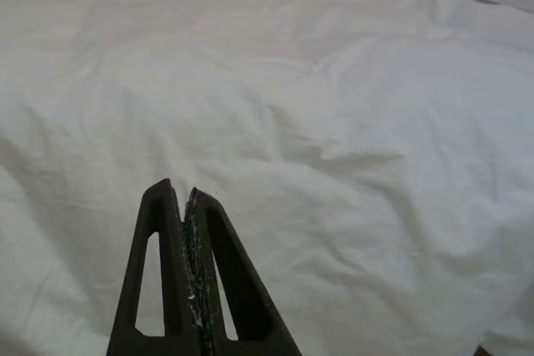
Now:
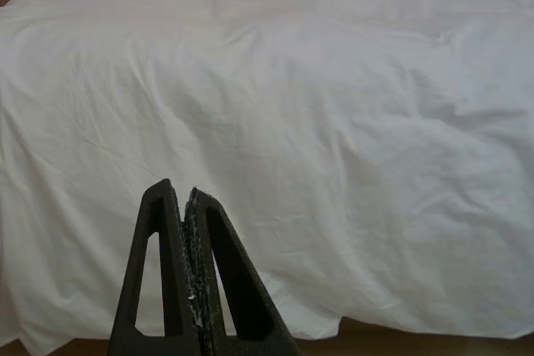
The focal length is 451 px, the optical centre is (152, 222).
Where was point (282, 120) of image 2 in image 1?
[115, 167]
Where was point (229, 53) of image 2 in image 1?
[59, 85]
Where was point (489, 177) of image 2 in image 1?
[364, 232]
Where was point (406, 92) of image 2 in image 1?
[264, 133]
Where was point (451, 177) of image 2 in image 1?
[319, 232]
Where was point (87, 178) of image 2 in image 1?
out of view
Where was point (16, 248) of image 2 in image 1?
out of view
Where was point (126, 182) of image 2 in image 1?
out of view
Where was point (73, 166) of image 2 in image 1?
out of view
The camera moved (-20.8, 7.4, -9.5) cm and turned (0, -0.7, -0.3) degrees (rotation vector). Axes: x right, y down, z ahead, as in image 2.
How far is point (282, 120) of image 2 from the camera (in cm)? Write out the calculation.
Match in image 1: (115, 167)
Lens distortion: small
Without the rotation = (115, 167) rotated by (0, 0.7, 0.3) degrees = (121, 167)
Shift in x = 121 − 282 = -161 px
Pixels from centre = 121 − 152 = -31 px
Depth = (focal length × move right − pixels from centre × move ahead) / shift = (451 × (-20.8) − (-31) × (-9.5)) / (-161) = (-9380.8 − 294.5) / (-161) = -9675.3 / (-161) = 60.1 cm
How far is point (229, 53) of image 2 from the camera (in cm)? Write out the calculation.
Match in image 1: (59, 85)
Lens distortion: small
Without the rotation = (59, 85) rotated by (0, 0.7, 0.3) degrees = (65, 85)
Shift in x = 65 − 229 = -164 px
Pixels from centre = 65 − 152 = -87 px
Depth = (focal length × move right − pixels from centre × move ahead) / shift = (451 × (-20.8) − (-87) × (-9.5)) / (-164) = (-9380.8 − 826.5) / (-164) = -10207.3 / (-164) = 62.2 cm
